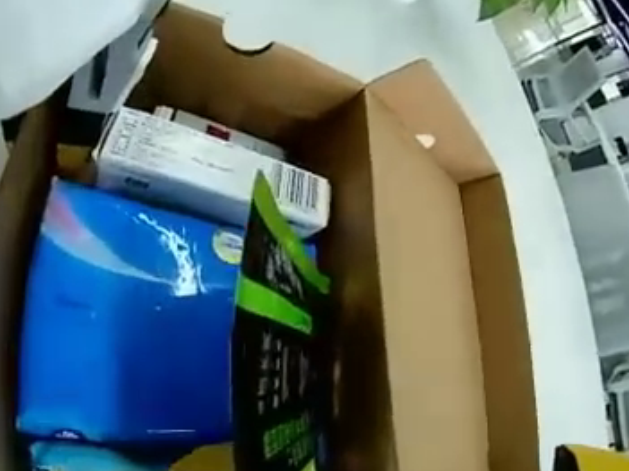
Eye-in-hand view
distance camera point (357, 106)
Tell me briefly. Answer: About 20.4 centimeters.
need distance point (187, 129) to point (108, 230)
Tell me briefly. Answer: Just about 5.8 centimeters.
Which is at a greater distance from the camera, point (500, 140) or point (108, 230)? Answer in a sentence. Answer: My answer is point (500, 140).
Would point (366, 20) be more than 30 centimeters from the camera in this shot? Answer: Yep
